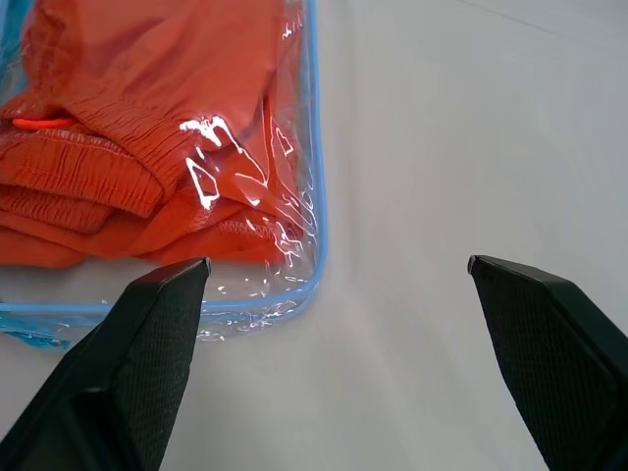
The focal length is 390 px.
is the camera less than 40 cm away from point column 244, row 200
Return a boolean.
True
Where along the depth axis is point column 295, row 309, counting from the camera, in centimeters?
Roughly 18.3 cm from the viewpoint.
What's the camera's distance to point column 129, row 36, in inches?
7.6 in from the camera.
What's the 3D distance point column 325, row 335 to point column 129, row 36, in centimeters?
Roughly 17.6 cm in a straight line.
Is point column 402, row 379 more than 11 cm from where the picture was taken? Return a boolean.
True
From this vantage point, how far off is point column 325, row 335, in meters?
The camera is 0.181 m from point column 325, row 335.
